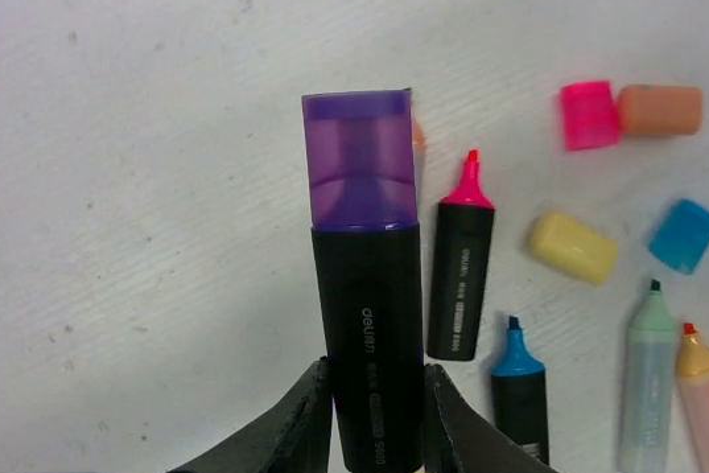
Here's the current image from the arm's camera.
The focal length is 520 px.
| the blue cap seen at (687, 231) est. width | 2.6 centimeters |
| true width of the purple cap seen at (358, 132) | 2.5 centimeters |
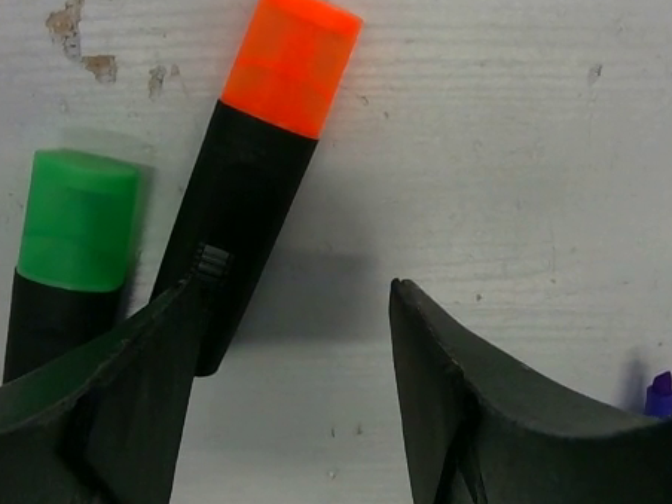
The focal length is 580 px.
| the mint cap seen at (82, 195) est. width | 2.6 centimeters |
